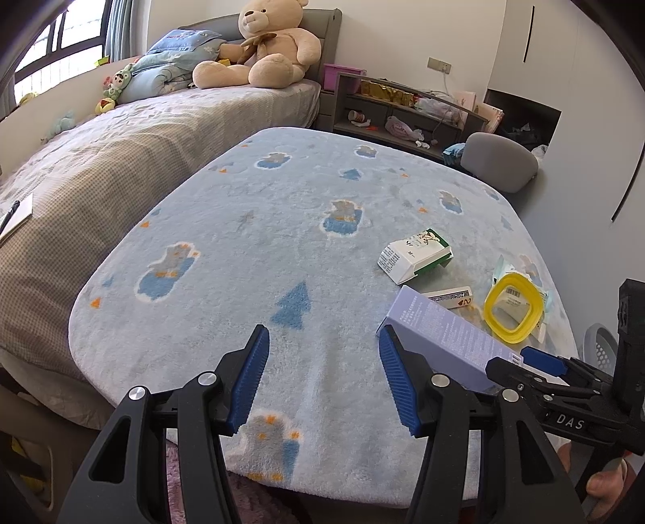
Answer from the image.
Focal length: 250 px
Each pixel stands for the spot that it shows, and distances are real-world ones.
Measure how far point x=348, y=294 and point x=416, y=154 are from each other.
121.4 centimetres
What distance separates point x=276, y=75 from the camera?
80.9 centimetres
the depth at point x=294, y=336?
20.3 centimetres
What's the camera's distance to point x=416, y=154?
114.4 centimetres
Checking: how far is point x=367, y=156 from my camera right now?
50.3 centimetres
camera to point x=368, y=137 distance pls
114.9 centimetres
Calculate the distance from point x=294, y=336 to point x=276, y=75.
111.7 centimetres
